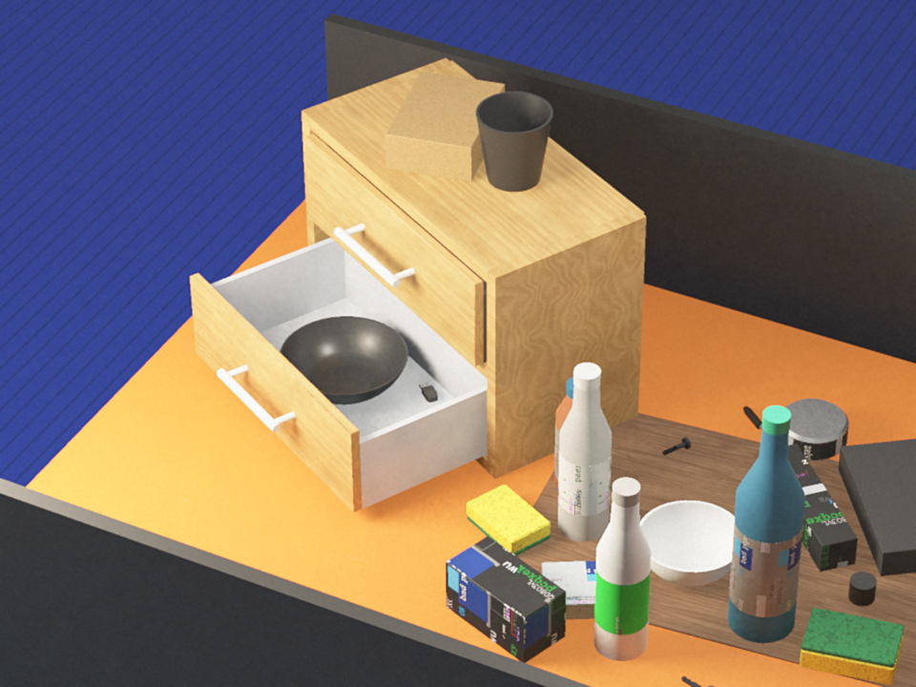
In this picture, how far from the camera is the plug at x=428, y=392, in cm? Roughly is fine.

The depth is 364 centimeters.

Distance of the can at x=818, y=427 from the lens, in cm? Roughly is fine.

Maybe 357 centimeters.

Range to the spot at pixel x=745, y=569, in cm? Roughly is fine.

Somewhere near 327 centimeters.

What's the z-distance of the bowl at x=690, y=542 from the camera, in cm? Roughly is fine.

The camera is 345 centimeters from the bowl at x=690, y=542.

